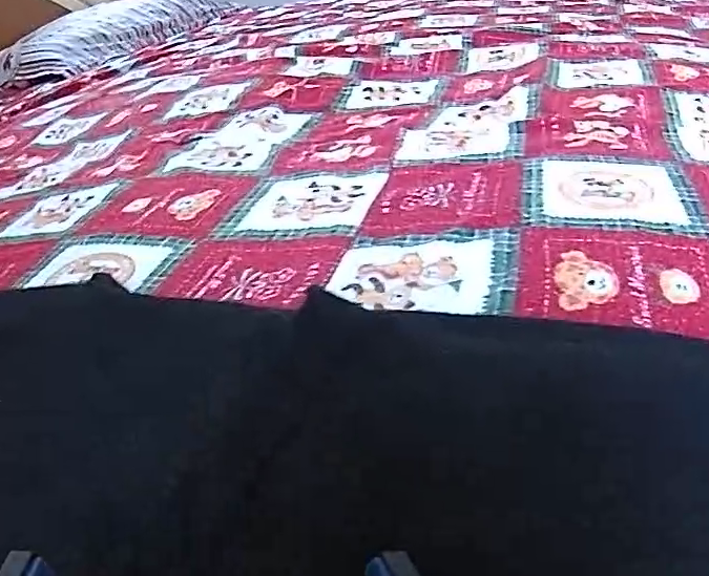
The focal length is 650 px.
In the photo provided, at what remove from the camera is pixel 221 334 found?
227 millimetres

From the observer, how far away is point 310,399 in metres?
0.197

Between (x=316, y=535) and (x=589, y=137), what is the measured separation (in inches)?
12.83

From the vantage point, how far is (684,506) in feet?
0.479

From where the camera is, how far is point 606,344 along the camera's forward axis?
0.197m

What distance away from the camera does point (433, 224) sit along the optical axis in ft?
1.038

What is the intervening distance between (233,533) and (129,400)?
71 mm

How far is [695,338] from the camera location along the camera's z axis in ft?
0.650

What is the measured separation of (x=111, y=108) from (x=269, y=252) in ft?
1.653

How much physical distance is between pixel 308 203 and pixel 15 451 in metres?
0.219

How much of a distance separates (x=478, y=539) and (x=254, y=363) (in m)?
0.098

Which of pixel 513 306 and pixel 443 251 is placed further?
pixel 443 251

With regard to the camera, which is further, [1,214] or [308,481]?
[1,214]

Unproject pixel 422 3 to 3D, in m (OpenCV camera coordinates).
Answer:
(0.139, -0.492, 1.042)

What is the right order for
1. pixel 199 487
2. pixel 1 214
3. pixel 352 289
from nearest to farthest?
1. pixel 199 487
2. pixel 352 289
3. pixel 1 214

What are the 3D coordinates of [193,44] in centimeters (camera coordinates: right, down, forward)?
(-26.7, -45.0, 108.9)

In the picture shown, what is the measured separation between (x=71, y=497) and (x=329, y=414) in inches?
3.34

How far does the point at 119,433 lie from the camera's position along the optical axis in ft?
0.647

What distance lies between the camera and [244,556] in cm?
15.6

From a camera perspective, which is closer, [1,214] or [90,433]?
[90,433]

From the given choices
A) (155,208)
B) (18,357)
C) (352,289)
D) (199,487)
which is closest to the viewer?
(199,487)

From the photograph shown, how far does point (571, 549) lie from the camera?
142 mm

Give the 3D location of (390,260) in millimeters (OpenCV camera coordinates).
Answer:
(16, -12, 293)
